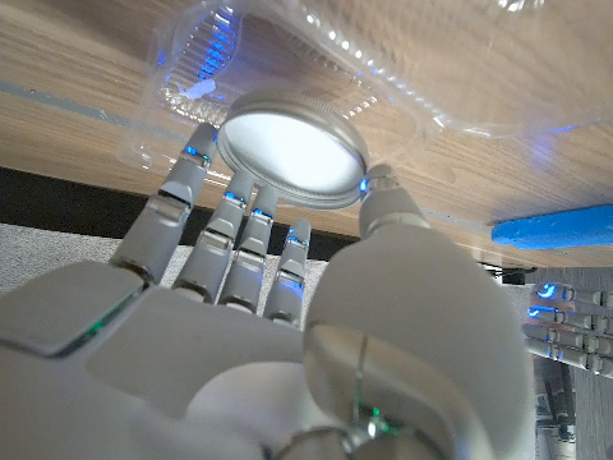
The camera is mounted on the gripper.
Say the depth of the point at (x=369, y=40). Tell me briefly. Roughly 140 millimetres from the viewpoint.
Say the depth of the point at (x=537, y=157). Tell me briefly. Roughly 236 millimetres from the viewpoint.
Say the depth of the point at (x=553, y=214). Tell me briefly. Roughly 357 millimetres from the viewpoint.
Say the depth of the point at (x=570, y=199). Tell me briefly. Roughly 313 millimetres from the viewpoint.
